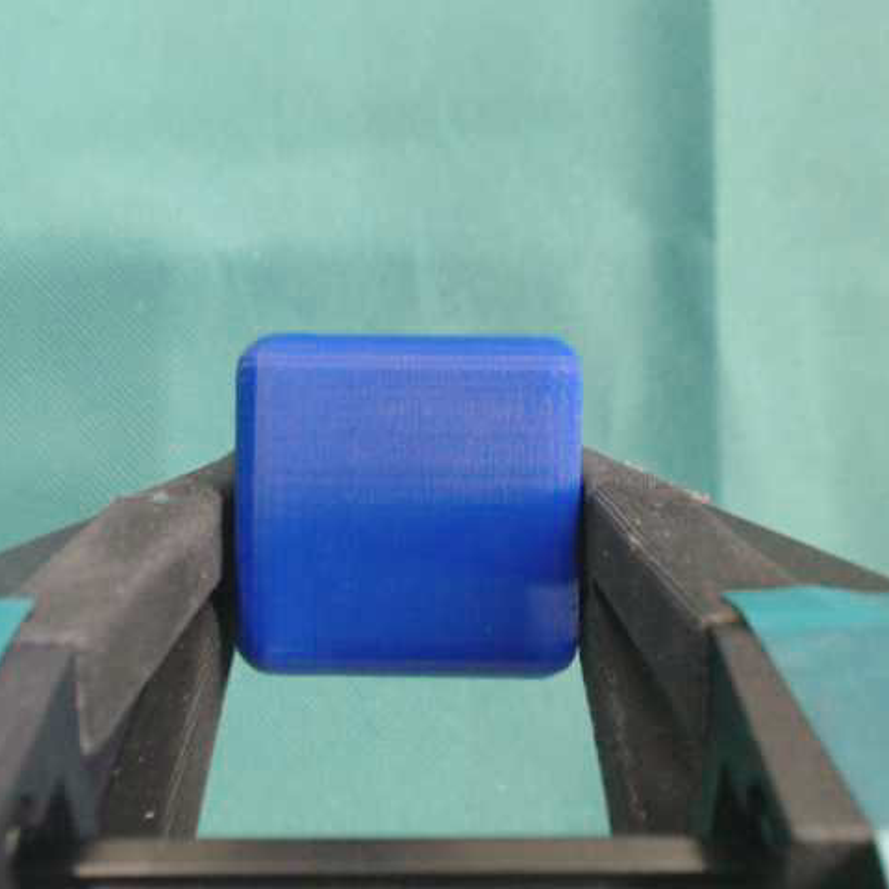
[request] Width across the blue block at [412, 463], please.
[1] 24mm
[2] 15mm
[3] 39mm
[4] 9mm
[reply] 3
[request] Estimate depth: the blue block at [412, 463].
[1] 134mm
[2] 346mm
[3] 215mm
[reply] 1
